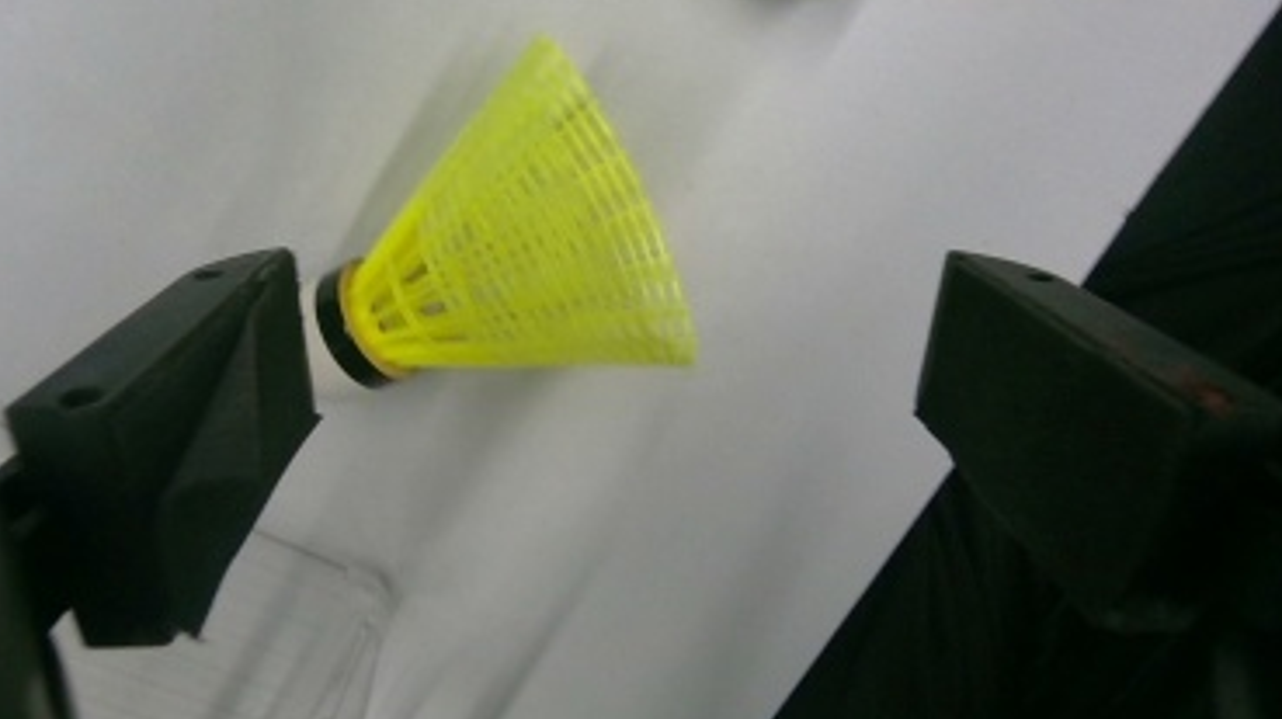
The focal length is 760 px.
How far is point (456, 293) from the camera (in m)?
0.138
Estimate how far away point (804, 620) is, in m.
0.205
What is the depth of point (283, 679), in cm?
19.0
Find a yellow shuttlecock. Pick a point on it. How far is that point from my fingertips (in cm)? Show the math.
Where the fingertips would meet: pixel (617, 304), depth ≈ 10.8 cm
Yellow shuttlecock: pixel (515, 276), depth ≈ 13.5 cm
Ahead = object depth - fingertip depth = 13.5 - 10.8 = 2.7 cm
Right of the fingertips ≈ -1.7 cm
Down from the fingertips ≈ -0.6 cm
Straight-line distance = √(ahead² + right² + down²) = √(2.7² + (-1.7)² + (-0.6)²) = 3.2 cm
